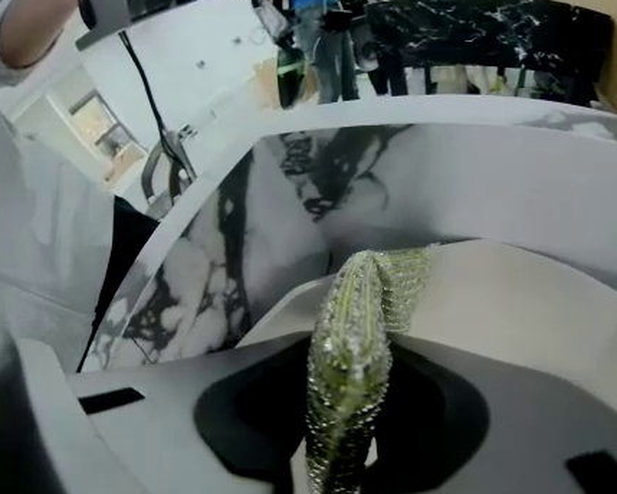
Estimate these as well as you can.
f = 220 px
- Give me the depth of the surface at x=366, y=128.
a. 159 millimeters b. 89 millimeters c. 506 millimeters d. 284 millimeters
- b
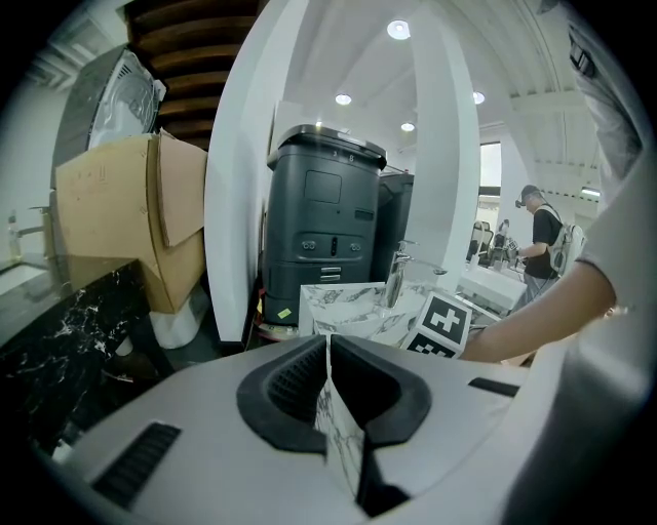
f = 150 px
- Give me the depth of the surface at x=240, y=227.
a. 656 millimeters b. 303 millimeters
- a
